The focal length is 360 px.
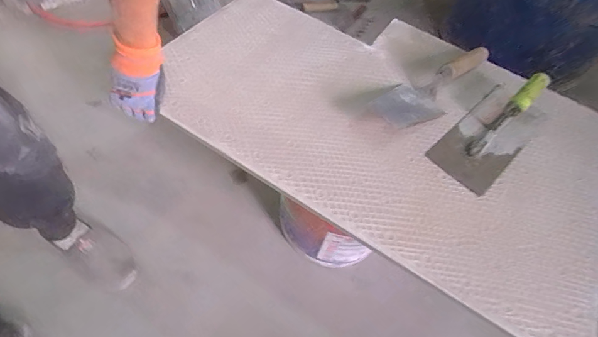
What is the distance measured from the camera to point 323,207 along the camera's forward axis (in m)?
0.510

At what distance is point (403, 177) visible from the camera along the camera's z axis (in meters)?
0.548

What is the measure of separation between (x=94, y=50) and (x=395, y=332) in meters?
1.209

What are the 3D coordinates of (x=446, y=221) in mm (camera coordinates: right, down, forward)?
(208, 75, 509)

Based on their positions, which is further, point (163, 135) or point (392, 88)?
point (163, 135)

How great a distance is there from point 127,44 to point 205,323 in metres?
0.571

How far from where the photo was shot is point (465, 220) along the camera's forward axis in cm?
51.1

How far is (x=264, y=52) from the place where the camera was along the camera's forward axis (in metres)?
0.684

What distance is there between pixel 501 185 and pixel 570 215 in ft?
0.323

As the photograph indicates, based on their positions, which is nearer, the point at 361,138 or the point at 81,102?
the point at 361,138

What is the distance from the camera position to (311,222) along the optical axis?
2.239 ft

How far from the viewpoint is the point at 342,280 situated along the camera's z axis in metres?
0.804

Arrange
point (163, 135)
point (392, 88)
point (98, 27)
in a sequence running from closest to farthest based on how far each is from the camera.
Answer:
1. point (392, 88)
2. point (163, 135)
3. point (98, 27)

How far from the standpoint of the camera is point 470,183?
0.545 meters

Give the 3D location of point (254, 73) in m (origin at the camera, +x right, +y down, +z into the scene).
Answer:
(-0.080, -0.171, 0.650)

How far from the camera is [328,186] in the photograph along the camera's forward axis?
0.528 meters

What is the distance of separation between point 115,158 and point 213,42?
1.559 ft

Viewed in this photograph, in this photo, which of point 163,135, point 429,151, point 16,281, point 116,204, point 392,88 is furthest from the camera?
point 163,135

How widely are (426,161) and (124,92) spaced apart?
0.475 m

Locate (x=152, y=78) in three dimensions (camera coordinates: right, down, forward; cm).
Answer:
(-21.9, -13.4, 53.7)

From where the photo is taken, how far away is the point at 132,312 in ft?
2.433

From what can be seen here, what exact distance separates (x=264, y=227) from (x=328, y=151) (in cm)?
38.3

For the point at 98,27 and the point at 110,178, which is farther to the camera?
the point at 98,27
